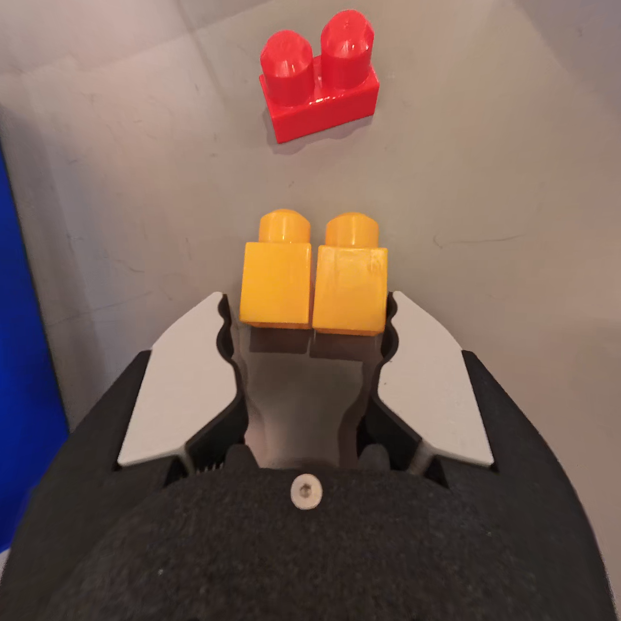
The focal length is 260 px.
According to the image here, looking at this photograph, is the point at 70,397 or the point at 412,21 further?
the point at 412,21

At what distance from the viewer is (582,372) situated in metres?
0.131

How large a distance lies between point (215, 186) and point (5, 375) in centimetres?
14.4

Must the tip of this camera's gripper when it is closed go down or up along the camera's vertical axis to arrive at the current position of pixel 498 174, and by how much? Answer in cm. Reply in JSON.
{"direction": "up", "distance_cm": 6.9}

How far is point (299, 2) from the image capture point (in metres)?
0.180

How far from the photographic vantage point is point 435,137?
15.7 centimetres

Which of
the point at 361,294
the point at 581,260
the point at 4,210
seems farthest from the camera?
the point at 4,210

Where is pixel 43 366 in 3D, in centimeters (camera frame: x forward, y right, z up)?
(14.4, -14.8, -3.1)

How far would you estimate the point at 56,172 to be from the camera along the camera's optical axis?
0.173 meters

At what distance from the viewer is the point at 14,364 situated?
130mm

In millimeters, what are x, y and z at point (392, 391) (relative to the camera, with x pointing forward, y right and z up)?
(73, 23, -23)

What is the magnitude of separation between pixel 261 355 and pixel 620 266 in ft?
0.645

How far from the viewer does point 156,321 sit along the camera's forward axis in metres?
0.152

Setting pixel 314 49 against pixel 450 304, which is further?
pixel 314 49

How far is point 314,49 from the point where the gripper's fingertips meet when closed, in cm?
16.7

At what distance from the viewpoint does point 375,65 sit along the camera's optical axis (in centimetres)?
16.8

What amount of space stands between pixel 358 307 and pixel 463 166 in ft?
0.377

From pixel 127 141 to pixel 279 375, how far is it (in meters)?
0.183

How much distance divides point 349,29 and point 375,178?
6.8 cm

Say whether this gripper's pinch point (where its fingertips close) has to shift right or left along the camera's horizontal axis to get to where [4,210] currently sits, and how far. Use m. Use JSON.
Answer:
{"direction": "left", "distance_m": 0.187}

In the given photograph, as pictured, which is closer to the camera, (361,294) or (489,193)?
(361,294)

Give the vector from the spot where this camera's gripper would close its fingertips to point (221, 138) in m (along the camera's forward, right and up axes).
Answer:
(0.025, -0.056, 0.102)

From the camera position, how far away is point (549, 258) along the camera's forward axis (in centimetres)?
14.1

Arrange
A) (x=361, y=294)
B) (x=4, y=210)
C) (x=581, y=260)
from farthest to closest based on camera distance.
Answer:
(x=4, y=210)
(x=581, y=260)
(x=361, y=294)

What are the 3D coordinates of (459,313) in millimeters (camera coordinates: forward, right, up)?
(140, 80, -2)

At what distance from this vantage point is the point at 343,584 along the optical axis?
0.039m

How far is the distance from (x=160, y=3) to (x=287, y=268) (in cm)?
23.7
